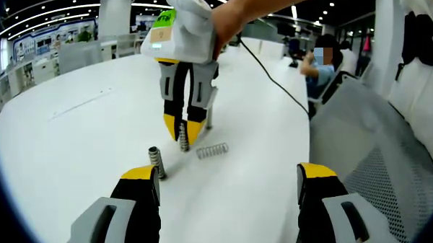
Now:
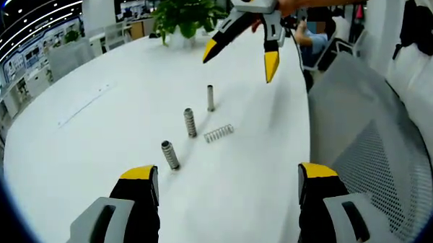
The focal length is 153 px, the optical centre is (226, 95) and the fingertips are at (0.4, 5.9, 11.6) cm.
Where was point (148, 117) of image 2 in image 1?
[142, 124]
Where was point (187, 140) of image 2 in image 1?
[179, 153]
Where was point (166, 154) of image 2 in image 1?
[152, 160]
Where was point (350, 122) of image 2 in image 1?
[352, 148]
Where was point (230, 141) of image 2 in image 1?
[225, 159]
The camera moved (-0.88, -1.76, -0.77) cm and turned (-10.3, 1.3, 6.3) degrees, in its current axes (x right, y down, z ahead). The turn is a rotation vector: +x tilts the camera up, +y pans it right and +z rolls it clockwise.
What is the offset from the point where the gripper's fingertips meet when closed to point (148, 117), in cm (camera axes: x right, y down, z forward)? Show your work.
Same point in image 1: (142, 124)
Lens distortion: too large to triangulate
Estimated depth ≈ 30.5 cm
Right of the camera ≈ -17.2 cm
Down from the camera ≈ 4.7 cm
Offset = (right, down, depth) - fingertips = (-17.2, 4.7, 30.5) - (0.4, 5.9, 11.6) = (-17.6, -1.2, 18.9) cm
If I closed now, would that point be between the fingertips? no
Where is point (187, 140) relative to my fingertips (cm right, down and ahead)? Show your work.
Same point in image 1: (179, 153)
Lens distortion: too large to triangulate
Estimated depth ≈ 25.8 cm
Right of the camera ≈ -6.8 cm
Down from the camera ≈ 8.0 cm
Offset = (right, down, depth) - fingertips = (-6.8, 8.0, 25.8) - (0.4, 5.9, 11.6) = (-7.2, 2.1, 14.2) cm
If I closed now, would that point be between the fingertips? no
